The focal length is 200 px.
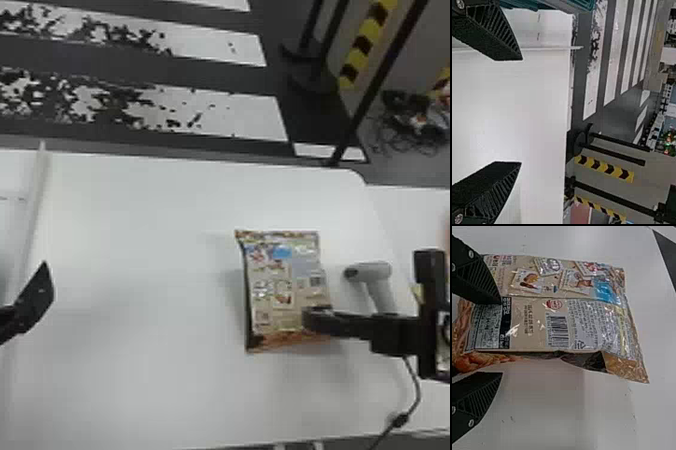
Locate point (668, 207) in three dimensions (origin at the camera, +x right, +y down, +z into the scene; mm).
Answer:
(815, 749, 1472)

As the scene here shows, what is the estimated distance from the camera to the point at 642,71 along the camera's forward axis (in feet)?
18.48

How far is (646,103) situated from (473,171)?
8.34 m

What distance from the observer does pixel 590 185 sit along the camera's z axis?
2.67 meters

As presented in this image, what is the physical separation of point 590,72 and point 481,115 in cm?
225.3

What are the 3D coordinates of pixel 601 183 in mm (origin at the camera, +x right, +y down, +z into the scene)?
(490, 922, 2567)

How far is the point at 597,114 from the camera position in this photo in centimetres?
307.2

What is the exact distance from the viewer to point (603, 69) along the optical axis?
2867mm

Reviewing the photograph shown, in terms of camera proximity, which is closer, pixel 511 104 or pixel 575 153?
pixel 511 104

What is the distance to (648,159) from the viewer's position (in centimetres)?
268.0

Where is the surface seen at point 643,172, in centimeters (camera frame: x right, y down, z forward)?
(100.3, 76.1, 243.2)

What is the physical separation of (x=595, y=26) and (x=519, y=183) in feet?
7.29

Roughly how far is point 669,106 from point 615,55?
11.74 meters

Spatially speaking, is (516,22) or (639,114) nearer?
(516,22)

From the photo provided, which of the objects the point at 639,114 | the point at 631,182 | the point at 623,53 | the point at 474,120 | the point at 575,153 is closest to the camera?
the point at 474,120

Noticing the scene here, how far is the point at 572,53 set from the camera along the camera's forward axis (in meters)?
2.04

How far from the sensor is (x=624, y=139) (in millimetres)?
5442

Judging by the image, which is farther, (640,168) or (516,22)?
(640,168)

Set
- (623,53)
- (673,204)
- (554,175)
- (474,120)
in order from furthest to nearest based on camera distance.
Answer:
1. (623,53)
2. (673,204)
3. (554,175)
4. (474,120)

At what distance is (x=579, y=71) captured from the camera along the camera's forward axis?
225.4 centimetres

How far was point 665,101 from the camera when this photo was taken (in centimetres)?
1309.2

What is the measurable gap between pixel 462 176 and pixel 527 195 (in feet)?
0.73

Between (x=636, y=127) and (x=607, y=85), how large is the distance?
168.19 inches
